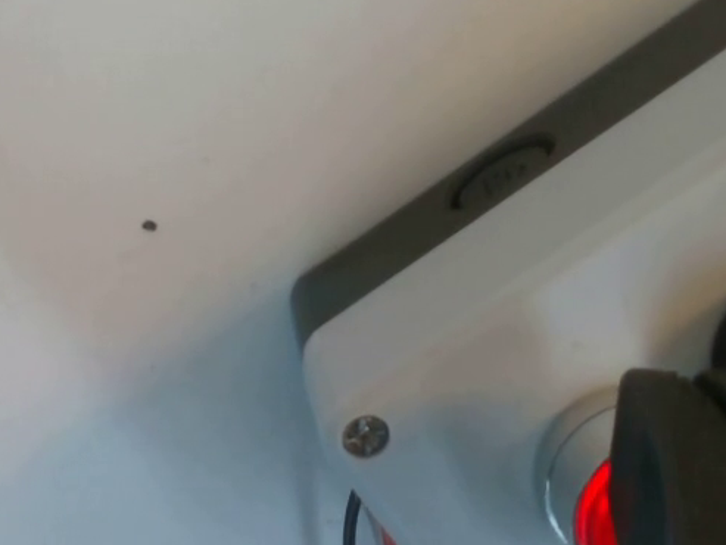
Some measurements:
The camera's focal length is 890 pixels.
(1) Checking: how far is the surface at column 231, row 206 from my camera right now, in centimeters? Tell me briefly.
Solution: In camera coordinates, the surface at column 231, row 206 has a depth of 18 cm.
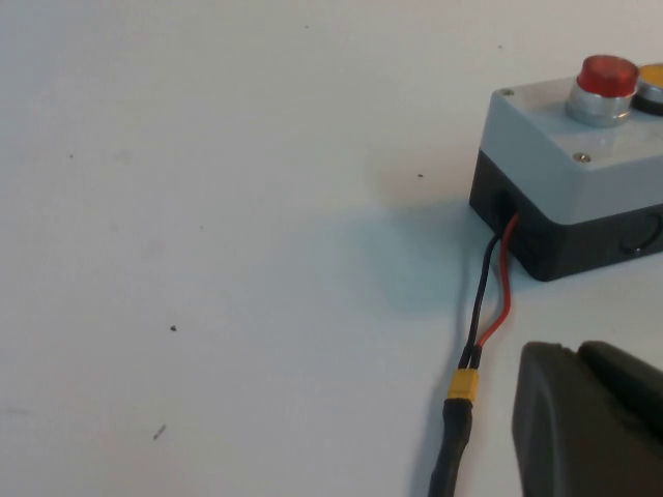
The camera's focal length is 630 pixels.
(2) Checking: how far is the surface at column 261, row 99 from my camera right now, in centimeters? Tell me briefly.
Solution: In camera coordinates, the surface at column 261, row 99 has a depth of 44 cm.
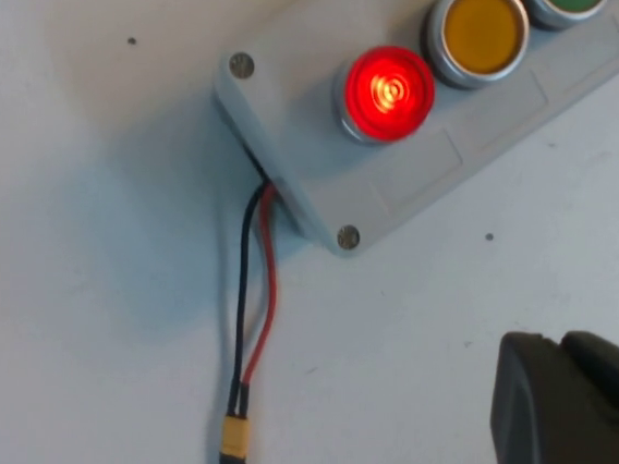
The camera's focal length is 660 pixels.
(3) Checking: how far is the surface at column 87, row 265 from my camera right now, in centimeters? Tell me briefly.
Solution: In camera coordinates, the surface at column 87, row 265 has a depth of 25 cm.
